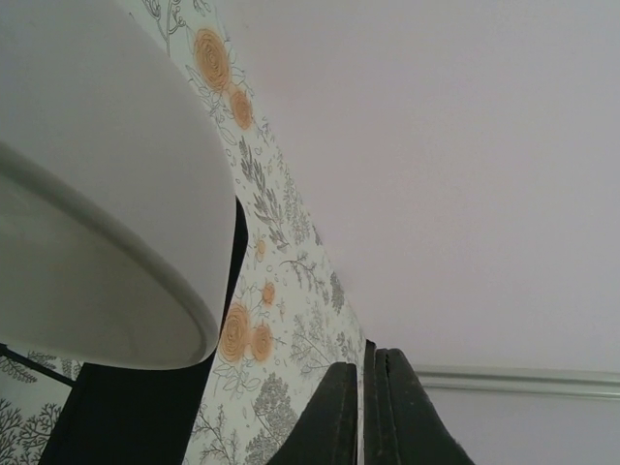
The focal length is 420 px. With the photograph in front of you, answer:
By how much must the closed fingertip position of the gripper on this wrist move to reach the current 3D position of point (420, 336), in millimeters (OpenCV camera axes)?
(144, 111, 475)

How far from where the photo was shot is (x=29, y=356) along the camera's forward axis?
0.162m

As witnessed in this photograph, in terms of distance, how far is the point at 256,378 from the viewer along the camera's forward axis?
0.313 metres

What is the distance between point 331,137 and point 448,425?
1.571 ft

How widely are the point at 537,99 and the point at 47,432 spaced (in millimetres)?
324

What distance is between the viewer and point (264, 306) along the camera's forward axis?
0.331 metres

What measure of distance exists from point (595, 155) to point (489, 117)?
3.44 inches

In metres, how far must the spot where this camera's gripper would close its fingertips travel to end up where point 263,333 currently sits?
0.243

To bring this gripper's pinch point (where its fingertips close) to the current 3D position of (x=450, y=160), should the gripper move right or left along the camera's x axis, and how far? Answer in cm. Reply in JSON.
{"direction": "right", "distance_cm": 10.3}

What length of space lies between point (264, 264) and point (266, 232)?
0.086 ft

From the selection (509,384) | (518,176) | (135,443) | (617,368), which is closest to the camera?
(135,443)

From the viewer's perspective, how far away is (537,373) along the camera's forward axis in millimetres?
571

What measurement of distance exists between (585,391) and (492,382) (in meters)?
0.127

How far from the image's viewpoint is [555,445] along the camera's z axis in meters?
0.532

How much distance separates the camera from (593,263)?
1.245 ft

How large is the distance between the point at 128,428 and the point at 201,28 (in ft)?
0.758

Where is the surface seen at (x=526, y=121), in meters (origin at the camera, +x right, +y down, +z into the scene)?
(0.157, -0.081, 0.287)

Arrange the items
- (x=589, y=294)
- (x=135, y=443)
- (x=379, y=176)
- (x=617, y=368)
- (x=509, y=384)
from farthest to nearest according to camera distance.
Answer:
(x=509, y=384)
(x=617, y=368)
(x=589, y=294)
(x=379, y=176)
(x=135, y=443)

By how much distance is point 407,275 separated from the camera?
466 mm

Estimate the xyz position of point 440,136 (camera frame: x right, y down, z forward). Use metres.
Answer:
(0.101, -0.075, 0.315)

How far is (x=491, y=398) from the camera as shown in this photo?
59.7 cm

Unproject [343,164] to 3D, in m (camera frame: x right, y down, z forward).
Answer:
(0.030, -0.059, 0.362)

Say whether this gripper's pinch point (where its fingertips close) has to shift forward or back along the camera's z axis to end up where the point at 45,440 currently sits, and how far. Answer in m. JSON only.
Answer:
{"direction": "forward", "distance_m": 0.072}

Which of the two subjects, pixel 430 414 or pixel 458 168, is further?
pixel 458 168

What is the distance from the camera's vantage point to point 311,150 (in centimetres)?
36.0

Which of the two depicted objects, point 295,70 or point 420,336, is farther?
point 420,336

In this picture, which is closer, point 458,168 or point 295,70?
point 295,70
